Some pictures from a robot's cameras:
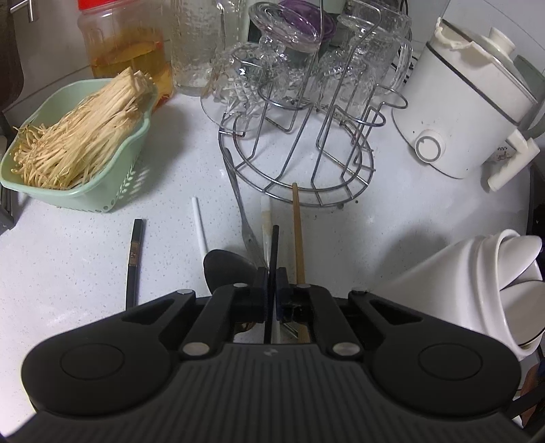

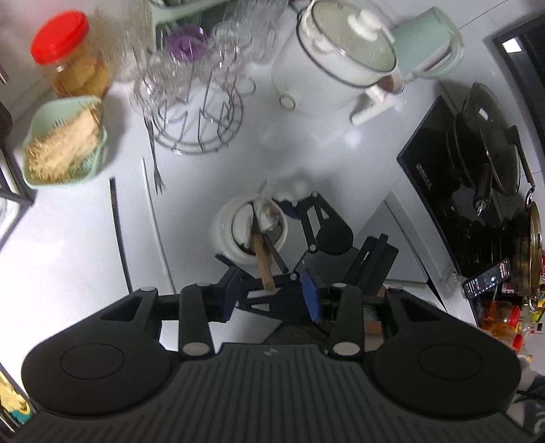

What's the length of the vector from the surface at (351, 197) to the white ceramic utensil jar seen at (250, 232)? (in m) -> roughly 0.285 m
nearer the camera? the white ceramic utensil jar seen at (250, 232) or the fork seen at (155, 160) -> the white ceramic utensil jar
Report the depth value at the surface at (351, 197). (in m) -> roughly 0.485 m
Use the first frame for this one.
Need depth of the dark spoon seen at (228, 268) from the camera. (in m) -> roughly 0.153 m
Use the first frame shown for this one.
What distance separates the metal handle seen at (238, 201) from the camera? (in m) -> roughly 0.216 m
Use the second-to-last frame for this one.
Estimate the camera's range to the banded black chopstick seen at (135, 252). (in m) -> roughly 0.175 m
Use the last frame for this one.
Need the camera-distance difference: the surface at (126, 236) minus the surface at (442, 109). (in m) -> roughly -0.329 m
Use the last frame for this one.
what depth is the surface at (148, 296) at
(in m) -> roughly 0.086 m
